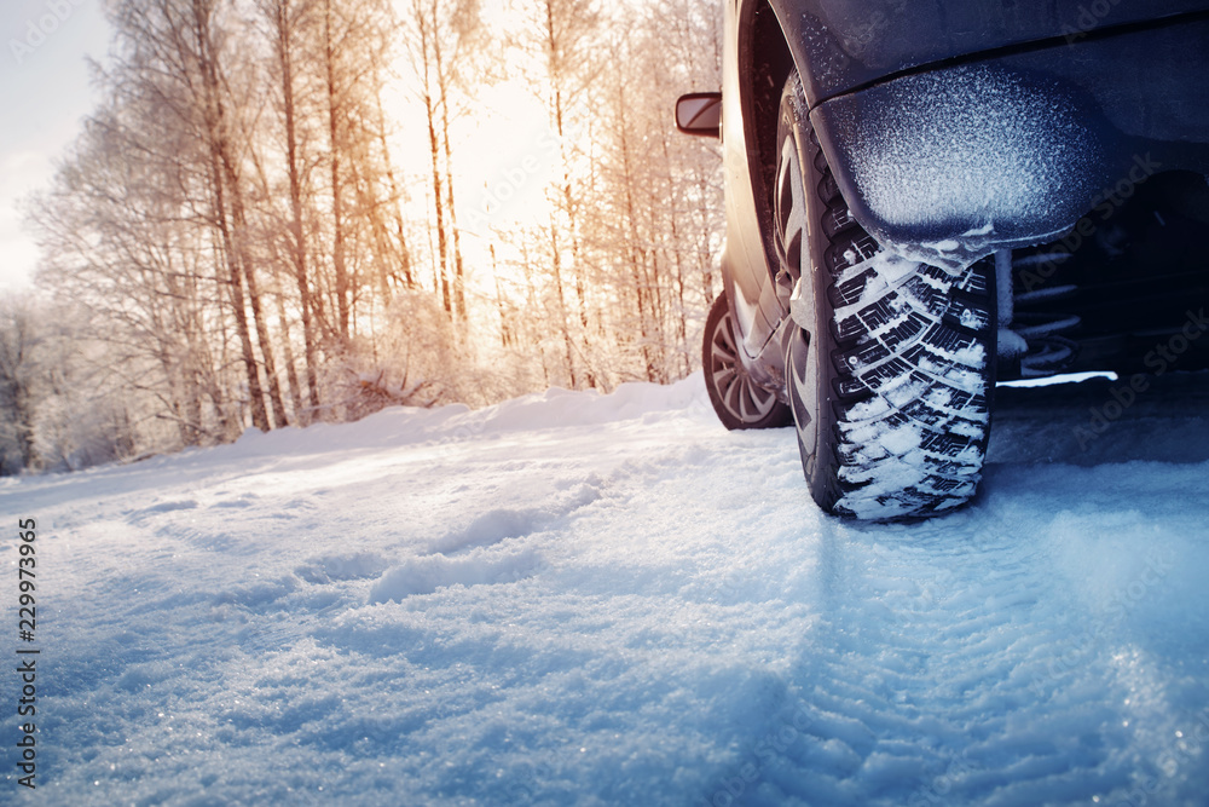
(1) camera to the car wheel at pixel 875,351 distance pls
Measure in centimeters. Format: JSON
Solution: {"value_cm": 82.2}
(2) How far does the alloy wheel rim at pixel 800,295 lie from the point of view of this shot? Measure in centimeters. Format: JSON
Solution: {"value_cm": 92.0}
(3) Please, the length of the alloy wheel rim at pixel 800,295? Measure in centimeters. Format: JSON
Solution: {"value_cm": 47.0}
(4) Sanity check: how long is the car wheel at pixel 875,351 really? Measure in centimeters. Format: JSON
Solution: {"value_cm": 59.3}
